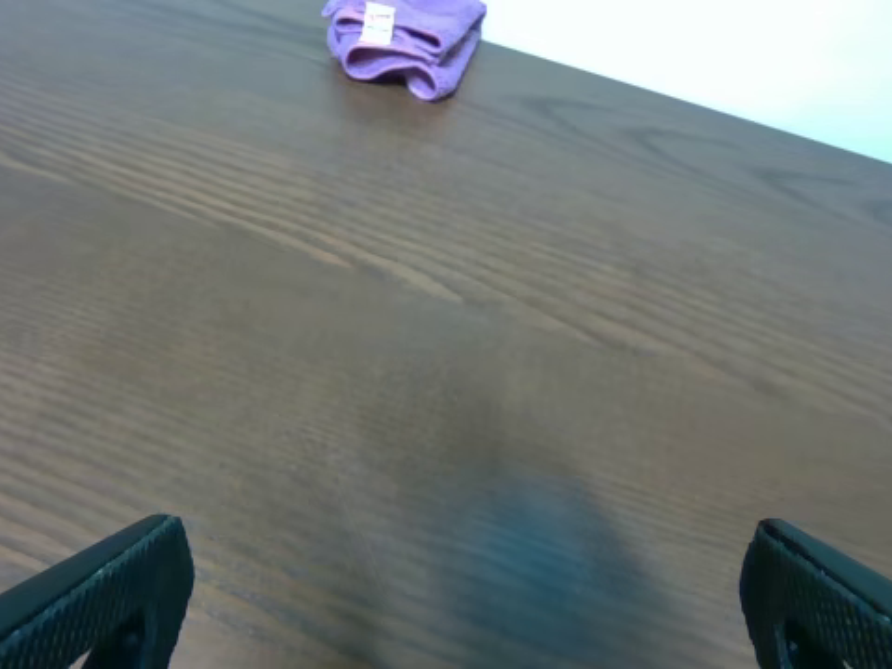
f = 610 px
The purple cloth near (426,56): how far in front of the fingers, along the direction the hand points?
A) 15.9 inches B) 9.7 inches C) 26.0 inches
A) 15.9 inches
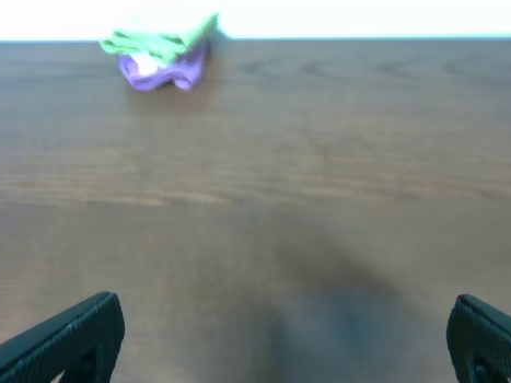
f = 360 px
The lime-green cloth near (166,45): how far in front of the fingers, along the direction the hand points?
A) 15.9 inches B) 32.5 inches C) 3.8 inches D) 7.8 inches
A) 15.9 inches
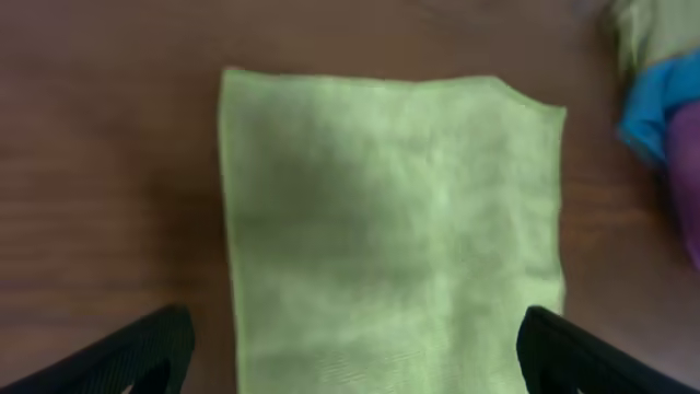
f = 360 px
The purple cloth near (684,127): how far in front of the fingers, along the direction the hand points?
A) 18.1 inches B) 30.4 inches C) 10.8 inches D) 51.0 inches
C) 10.8 inches
